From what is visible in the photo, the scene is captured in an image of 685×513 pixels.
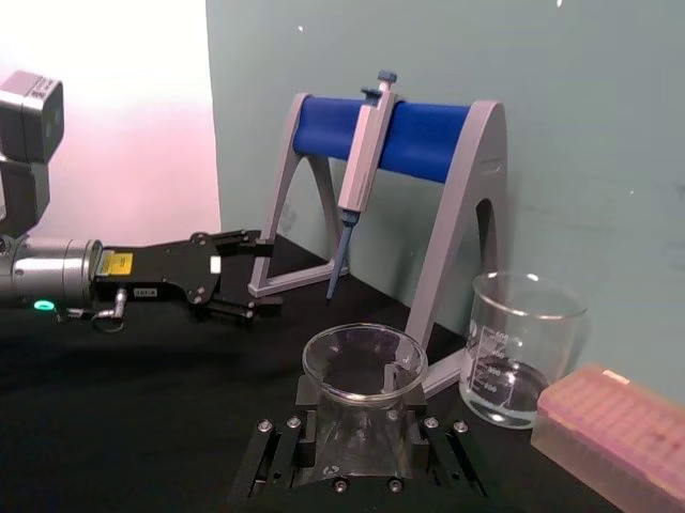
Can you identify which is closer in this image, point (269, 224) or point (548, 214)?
point (548, 214)

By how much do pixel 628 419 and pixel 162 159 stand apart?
38.93 inches

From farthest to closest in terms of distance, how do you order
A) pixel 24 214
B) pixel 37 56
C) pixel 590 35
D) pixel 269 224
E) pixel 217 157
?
pixel 217 157 → pixel 37 56 → pixel 269 224 → pixel 590 35 → pixel 24 214

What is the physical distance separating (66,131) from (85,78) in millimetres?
116

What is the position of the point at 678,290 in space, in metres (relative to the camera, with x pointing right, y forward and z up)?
(0.267, 0.329, -0.027)

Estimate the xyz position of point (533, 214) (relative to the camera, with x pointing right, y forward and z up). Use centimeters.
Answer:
(19.2, 41.6, 4.2)

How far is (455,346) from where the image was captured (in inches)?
19.46

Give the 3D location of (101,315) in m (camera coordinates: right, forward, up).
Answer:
(-0.180, 0.316, -0.045)

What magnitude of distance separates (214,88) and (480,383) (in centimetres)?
90.3

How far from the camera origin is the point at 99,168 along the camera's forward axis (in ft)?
3.025

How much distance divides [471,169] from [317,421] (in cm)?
25.4

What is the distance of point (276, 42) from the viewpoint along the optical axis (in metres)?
0.734

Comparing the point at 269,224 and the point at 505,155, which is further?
the point at 269,224

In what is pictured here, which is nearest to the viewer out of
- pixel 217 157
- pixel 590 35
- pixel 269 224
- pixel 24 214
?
pixel 24 214

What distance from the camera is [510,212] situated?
43.6 centimetres

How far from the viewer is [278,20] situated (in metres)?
0.716

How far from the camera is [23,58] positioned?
79.3 cm

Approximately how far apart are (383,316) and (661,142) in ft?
1.126

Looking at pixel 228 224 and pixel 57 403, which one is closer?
pixel 57 403

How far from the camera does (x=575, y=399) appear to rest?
1.089 feet

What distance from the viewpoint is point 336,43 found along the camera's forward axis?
1.989ft

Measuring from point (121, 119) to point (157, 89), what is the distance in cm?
10.3

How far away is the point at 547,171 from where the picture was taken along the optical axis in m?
0.396
